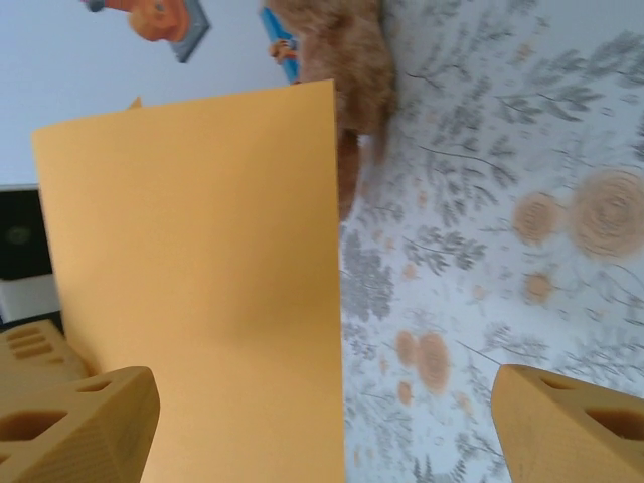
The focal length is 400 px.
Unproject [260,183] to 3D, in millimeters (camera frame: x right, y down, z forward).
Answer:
(-17, -16, 110)

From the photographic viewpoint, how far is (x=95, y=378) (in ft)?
0.274

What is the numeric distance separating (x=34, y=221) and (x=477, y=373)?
0.864 feet

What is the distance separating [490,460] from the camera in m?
0.242

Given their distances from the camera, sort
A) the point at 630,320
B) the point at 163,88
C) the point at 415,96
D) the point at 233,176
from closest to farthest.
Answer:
the point at 233,176
the point at 630,320
the point at 415,96
the point at 163,88

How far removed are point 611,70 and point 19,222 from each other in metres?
0.277

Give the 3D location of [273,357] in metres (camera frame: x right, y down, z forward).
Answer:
(-0.015, 0.036, 0.122)

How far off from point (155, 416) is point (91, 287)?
0.203 feet

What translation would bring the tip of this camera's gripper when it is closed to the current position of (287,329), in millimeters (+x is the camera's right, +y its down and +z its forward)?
(-11, -8, 25)

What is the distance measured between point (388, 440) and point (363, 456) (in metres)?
0.069

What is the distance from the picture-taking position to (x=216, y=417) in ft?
0.423

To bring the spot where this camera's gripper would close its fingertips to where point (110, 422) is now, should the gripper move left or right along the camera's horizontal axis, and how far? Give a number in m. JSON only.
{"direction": "left", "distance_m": 0.041}

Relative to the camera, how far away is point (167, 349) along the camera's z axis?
128mm

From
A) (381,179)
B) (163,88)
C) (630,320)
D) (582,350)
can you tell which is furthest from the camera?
(163,88)

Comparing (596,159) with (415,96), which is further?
(415,96)

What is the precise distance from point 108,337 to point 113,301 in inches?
0.54

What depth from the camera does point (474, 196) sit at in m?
0.267

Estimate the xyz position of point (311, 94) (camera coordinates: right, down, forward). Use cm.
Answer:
(-0.3, -3.8, 10.2)

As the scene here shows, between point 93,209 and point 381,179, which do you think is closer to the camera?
point 93,209

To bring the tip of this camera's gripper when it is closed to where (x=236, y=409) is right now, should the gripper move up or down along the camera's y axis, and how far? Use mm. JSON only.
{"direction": "down", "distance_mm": 20}

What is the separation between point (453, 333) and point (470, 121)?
0.491 feet

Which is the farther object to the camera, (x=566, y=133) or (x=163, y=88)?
(x=163, y=88)

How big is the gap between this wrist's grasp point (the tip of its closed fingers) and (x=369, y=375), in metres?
0.342

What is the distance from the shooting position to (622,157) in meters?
0.173

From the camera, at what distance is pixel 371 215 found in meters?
0.427

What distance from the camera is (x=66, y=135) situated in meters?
0.128

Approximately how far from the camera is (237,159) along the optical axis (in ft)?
0.358
